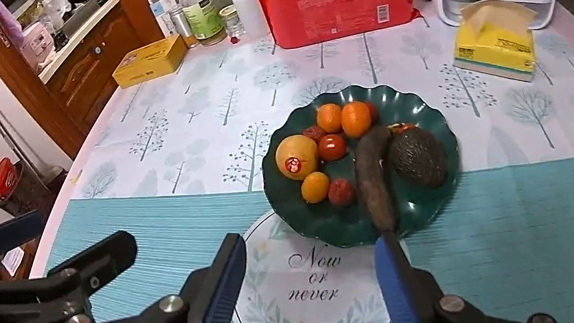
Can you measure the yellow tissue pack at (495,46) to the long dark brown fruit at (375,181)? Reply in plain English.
I get 29.8 cm.

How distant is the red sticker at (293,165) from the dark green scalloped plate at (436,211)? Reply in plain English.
They're about 17.1 cm apart.

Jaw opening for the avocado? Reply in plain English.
Around 7.4 cm, I'd say.

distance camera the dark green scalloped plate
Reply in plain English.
About 31.9 cm from the camera.

